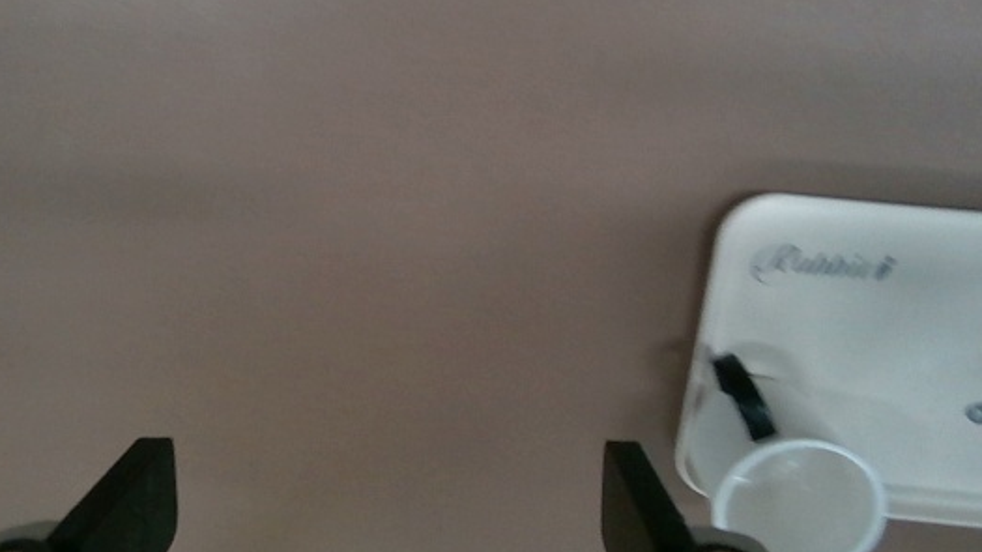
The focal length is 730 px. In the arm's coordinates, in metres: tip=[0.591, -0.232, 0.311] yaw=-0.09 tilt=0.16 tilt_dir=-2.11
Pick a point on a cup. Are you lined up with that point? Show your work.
Cup: at (797, 506)
Where the gripper would land: (451, 190)
Error right in the picture ≈ 0.225 m
Error up in the picture ≈ -0.202 m
Picture right, in the arm's axes = (cos(yaw), sin(yaw)) = (cos(-0.09), sin(-0.09)) = (0.996, -0.090)
Picture up, in the arm's axes = (-sin(yaw), cos(yaw)) = (0.090, 0.996)
Move = error right × picture right + error up × picture up = 0.225 × (0.996, -0.090) + (-0.202) × (0.090, 0.996) = (0.206, -0.221) m
Target = tip + move = (0.591, -0.232) + (0.206, -0.221) = (0.797, -0.453) m
Distance to move = √(0.206² + (-0.221)²) = 0.302 m
Lined up (within 0.02 m)? 0.302 ≥ 0.02, so no
